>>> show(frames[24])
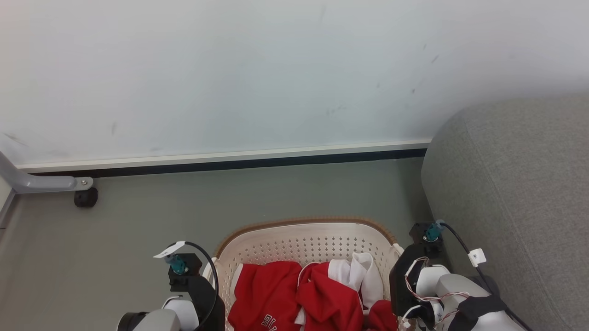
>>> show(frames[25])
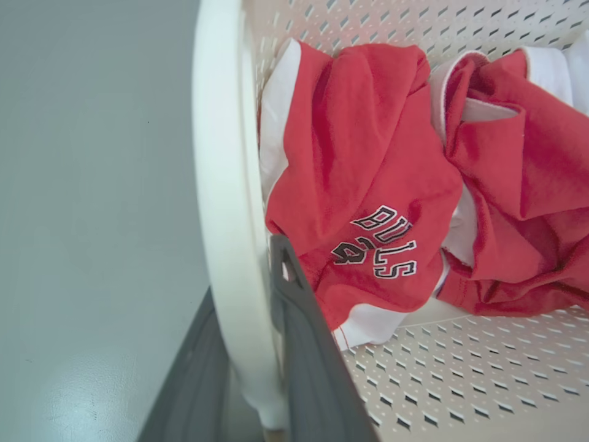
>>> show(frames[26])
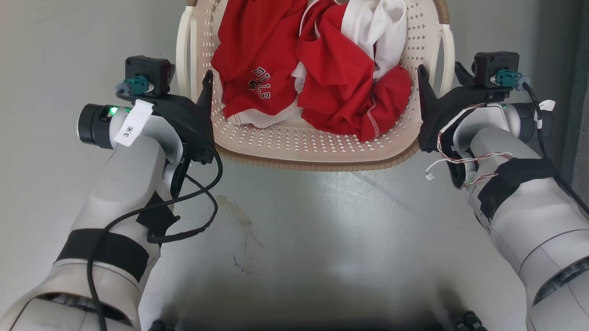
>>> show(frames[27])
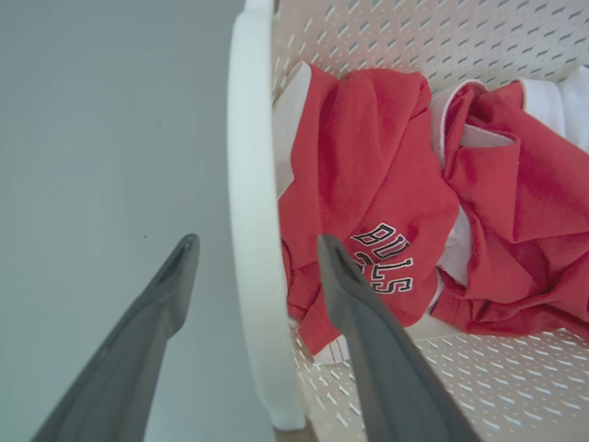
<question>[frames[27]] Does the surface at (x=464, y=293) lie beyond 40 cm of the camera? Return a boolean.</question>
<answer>false</answer>
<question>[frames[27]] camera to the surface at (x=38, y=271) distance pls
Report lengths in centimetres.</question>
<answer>About 19.3 cm from the camera.</answer>
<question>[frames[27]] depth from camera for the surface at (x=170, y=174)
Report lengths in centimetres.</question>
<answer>It's 22.7 cm away.</answer>
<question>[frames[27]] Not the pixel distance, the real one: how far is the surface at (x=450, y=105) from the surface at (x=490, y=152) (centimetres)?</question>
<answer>Just about 4.0 cm.</answer>
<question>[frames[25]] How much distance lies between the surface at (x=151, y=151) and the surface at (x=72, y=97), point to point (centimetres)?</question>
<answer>7.3 cm</answer>
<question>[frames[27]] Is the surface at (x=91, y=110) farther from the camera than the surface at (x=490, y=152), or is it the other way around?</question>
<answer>The surface at (x=91, y=110).</answer>
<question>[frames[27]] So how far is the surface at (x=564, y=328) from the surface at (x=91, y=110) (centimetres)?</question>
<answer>About 38.3 cm, straight-line.</answer>
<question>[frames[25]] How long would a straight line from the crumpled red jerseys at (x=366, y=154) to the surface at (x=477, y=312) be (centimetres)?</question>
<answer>~15.0 cm</answer>
